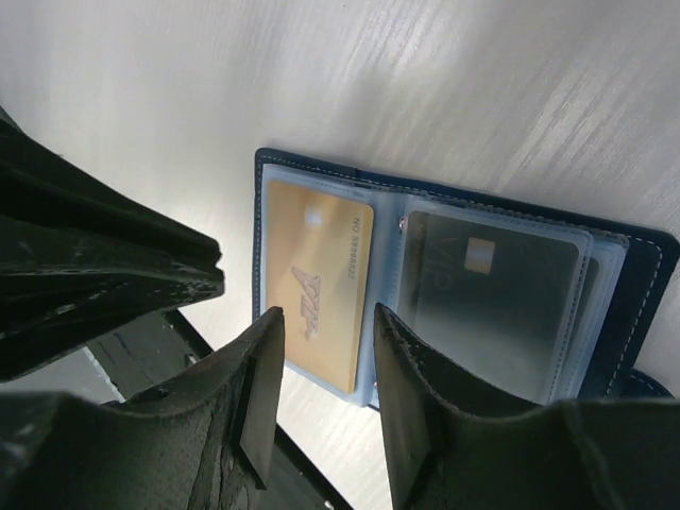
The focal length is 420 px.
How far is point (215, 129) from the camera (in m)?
0.206
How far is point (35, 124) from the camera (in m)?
0.328
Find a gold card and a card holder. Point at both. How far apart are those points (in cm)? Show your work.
Gold card: pixel (320, 231), depth ~ 17.0 cm
Card holder: pixel (579, 324), depth ~ 12.7 cm
Gap across the image ~ 8.7 cm
Depth gap = 17.0 - 12.7 = 4.3 cm
Straight-line distance = sqrt(gap across the image**2 + depth gap**2) = sqrt(8.7**2 + 4.3**2) = 9.7 cm
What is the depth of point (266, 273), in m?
0.198
